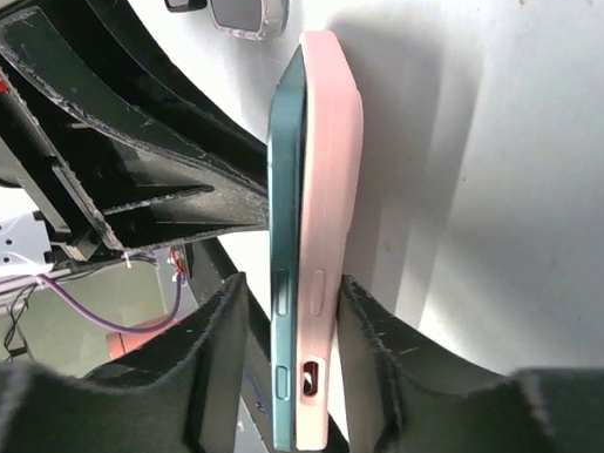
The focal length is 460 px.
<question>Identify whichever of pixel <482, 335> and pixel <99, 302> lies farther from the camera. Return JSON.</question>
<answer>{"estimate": "pixel <99, 302>"}</answer>
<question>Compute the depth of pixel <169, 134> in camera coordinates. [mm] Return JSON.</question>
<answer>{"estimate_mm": 171}</answer>
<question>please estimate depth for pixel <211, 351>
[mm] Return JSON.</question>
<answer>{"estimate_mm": 87}</answer>
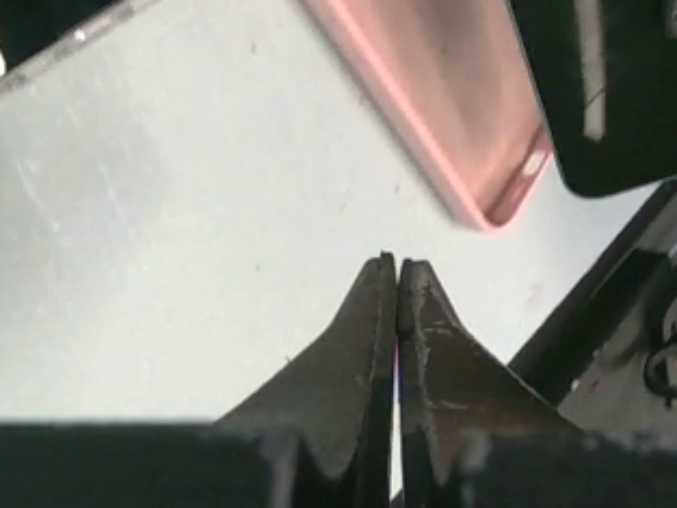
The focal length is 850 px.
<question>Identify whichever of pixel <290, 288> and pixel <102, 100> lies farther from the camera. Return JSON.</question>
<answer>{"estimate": "pixel <290, 288>"}</answer>
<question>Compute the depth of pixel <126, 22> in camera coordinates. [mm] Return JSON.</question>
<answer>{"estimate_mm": 188}</answer>
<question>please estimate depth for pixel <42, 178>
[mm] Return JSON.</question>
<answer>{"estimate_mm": 183}</answer>
